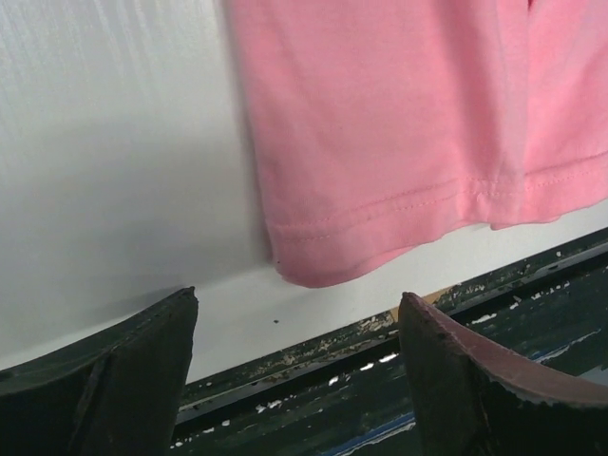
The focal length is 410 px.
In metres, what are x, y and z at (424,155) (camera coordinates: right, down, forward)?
(0.048, -0.029, 0.162)

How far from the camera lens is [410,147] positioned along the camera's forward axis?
0.522ft

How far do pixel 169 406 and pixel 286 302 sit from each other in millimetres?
68

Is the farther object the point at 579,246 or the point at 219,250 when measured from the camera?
the point at 579,246

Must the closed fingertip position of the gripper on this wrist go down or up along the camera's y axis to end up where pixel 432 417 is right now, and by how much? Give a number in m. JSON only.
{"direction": "down", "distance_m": 0.024}

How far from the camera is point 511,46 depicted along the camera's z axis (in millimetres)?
150

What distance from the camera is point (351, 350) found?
213mm

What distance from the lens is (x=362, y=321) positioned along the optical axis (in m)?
0.204

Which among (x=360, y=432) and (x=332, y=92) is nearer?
(x=332, y=92)

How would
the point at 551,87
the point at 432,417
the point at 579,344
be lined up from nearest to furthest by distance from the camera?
the point at 432,417, the point at 551,87, the point at 579,344

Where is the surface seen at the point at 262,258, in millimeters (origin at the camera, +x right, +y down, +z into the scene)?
(-16, 12, 162)

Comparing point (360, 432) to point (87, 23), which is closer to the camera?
point (87, 23)

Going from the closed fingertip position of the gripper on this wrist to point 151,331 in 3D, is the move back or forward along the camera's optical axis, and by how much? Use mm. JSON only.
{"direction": "back", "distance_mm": 42}

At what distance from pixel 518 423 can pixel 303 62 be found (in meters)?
0.115

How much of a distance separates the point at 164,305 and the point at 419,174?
10.7 cm

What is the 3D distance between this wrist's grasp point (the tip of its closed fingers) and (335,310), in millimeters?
47

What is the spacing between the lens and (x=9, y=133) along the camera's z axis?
0.113 metres

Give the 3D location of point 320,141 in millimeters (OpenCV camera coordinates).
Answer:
(6, -31, 146)

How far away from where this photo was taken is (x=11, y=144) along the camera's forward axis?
11.5cm

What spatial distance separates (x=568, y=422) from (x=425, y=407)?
6.7 centimetres

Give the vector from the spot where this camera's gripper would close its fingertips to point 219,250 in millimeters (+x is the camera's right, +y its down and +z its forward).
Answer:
(-29, -17, 5)

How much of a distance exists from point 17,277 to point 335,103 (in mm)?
118

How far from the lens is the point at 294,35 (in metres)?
0.127

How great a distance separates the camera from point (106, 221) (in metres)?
0.134

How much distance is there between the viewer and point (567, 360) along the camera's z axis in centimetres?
30.5

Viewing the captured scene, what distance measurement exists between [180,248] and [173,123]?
0.044 meters

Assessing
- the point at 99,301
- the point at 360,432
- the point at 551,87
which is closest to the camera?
the point at 99,301
